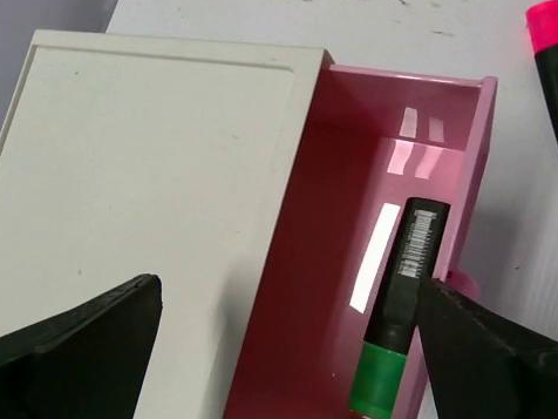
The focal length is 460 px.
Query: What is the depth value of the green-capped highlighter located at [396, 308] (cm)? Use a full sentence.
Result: The distance between the lens and the green-capped highlighter located at [396, 308] is 20.6 cm.
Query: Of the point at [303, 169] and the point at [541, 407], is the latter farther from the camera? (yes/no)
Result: no
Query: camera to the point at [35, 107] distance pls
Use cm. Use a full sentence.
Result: The point at [35, 107] sits 24.5 cm from the camera.
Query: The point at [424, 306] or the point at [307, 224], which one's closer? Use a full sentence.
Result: When the point at [307, 224] and the point at [424, 306] are compared by distance to the camera, the closer is the point at [424, 306].
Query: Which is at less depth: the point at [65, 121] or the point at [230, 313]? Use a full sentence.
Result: Looking at the point at [65, 121] and the point at [230, 313], the camera sits closer to the point at [230, 313].
